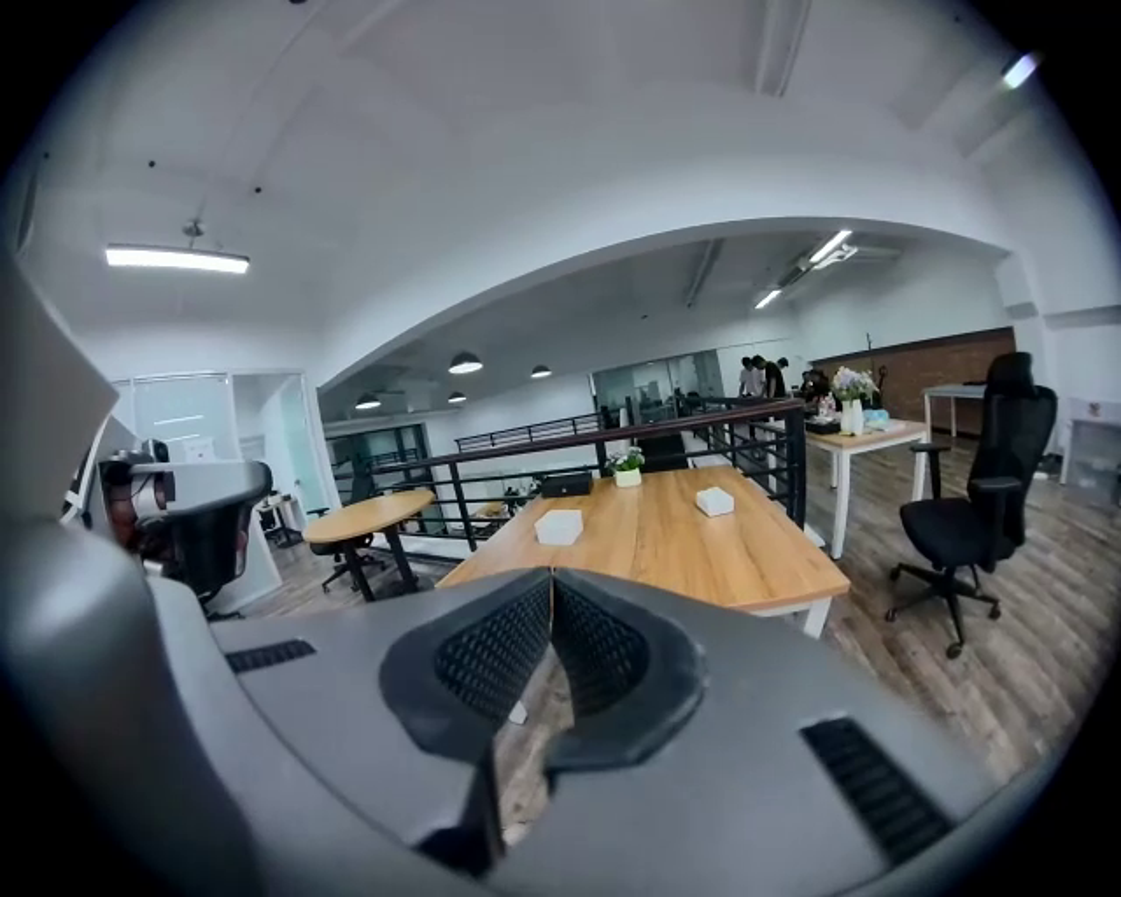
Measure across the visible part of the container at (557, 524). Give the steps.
Actual span ≈ 16.0 cm
Edges: (535, 528), (582, 528)
Apparent span = 582 − 535 = 47 px
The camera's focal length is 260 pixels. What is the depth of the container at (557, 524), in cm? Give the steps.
Distance = focal length × actual span / apparent span = 260 × 16.0 / 47 = 88.5 cm
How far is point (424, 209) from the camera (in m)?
1.879
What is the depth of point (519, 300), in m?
4.823
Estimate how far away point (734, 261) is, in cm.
374.8
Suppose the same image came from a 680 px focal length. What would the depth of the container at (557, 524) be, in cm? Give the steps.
Distance = focal length × actual span / apparent span = 680 × 16.0 / 47 = 231.5 cm
